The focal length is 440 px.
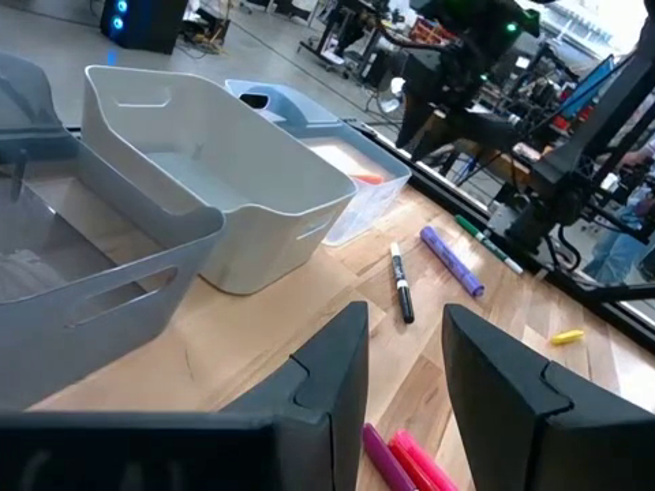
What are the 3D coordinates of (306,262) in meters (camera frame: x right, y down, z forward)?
(-0.018, 0.016, 0.419)

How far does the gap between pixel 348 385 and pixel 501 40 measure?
1.669 feet

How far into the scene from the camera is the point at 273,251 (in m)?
0.320

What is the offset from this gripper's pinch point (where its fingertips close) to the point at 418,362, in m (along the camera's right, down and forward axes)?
(0.057, 0.080, 0.263)

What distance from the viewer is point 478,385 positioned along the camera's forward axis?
3.12 inches

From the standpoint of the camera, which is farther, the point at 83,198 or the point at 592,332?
the point at 592,332

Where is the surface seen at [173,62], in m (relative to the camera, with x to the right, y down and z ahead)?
(-1.153, -1.394, 3.487)

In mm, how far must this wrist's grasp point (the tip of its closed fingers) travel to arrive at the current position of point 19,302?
137

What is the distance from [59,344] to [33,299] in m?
0.043

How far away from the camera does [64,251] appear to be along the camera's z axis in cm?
30.1

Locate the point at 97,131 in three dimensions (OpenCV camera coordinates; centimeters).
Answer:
(-16.0, -8.0, 32.6)

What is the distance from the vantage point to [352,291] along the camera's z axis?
41.4cm

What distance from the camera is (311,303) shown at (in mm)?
373

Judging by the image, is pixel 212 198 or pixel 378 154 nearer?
pixel 212 198

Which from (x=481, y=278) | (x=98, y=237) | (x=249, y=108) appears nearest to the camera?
(x=98, y=237)

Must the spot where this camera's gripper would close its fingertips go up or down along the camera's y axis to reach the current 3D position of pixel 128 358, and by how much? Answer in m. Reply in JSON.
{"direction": "down", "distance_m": 0.044}

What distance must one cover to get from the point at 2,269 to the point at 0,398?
0.326 ft

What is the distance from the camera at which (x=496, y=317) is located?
512 millimetres

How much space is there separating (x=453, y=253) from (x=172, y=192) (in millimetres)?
391

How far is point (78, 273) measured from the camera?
29.1 cm

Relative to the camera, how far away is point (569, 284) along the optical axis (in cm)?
71.0

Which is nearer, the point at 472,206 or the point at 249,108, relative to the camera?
the point at 249,108

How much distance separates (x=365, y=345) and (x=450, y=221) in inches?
26.69

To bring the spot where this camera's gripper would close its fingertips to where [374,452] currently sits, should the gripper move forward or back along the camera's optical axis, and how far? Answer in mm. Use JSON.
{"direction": "forward", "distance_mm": 161}

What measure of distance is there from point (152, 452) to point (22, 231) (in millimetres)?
319

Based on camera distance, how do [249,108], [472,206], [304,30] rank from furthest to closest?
[304,30], [472,206], [249,108]

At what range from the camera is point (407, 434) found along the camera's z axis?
290 mm
